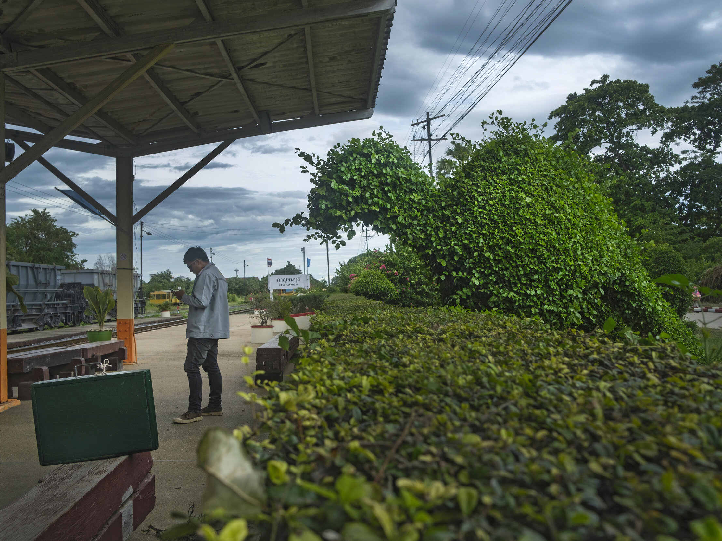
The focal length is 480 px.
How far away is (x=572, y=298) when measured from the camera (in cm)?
560

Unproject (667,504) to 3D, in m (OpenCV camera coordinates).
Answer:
(0.59, 0.45, 0.92)

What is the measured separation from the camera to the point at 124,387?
2.79 meters

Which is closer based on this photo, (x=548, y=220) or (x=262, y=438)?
(x=262, y=438)

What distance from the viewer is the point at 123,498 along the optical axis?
8.82 feet

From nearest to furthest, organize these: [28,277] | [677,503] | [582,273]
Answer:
[677,503]
[582,273]
[28,277]

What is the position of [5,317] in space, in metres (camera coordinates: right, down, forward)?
(-4.25, 0.57, 5.88)

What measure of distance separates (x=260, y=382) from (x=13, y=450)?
13.3ft

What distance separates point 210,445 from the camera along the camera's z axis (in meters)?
0.97

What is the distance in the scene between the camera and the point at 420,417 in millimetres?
1364

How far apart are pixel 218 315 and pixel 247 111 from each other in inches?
157

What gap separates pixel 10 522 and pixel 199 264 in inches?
149

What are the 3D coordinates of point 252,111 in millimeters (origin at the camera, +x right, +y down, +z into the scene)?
(-1681, -2476, 7566)

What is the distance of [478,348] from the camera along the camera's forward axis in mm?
2308

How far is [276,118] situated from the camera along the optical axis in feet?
27.2

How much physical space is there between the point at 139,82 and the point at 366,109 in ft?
11.0

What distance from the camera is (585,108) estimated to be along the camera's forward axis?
103 feet

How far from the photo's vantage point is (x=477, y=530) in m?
0.82

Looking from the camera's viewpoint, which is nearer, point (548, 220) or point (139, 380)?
point (139, 380)

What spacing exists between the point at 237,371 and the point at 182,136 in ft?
14.0

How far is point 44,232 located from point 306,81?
4745cm

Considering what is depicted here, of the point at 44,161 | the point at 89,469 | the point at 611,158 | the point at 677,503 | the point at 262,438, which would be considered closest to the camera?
the point at 677,503

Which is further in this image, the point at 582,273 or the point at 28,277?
the point at 28,277
